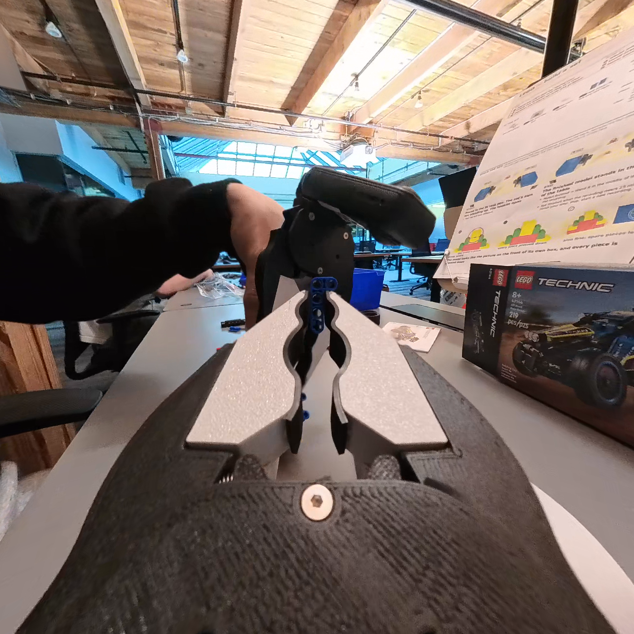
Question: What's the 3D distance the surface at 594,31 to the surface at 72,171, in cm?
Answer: 746.4 cm

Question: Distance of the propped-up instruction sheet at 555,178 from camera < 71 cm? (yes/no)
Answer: Yes

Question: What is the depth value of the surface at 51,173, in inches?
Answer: 163.7 in

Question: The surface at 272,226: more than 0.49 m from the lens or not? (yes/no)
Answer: No

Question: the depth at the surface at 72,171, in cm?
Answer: 451.2 cm

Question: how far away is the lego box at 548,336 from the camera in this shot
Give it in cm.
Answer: 26.9 cm

